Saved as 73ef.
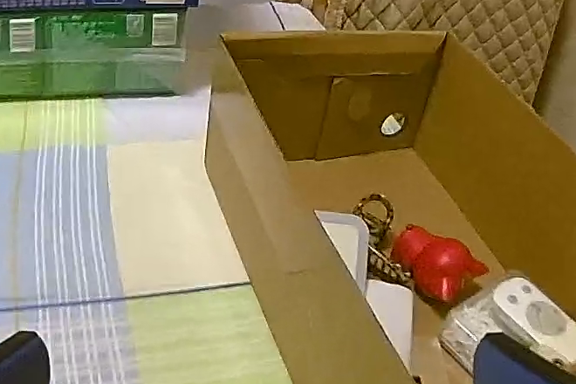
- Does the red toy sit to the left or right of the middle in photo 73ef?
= right
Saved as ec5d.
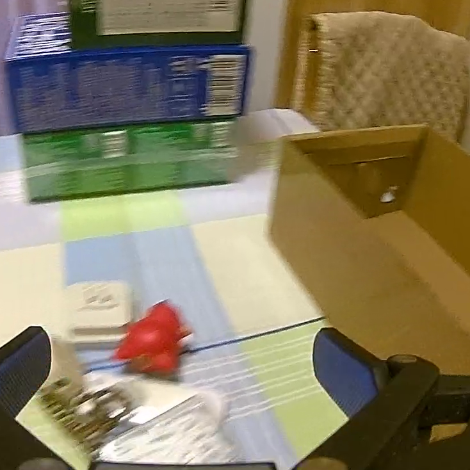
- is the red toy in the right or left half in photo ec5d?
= left
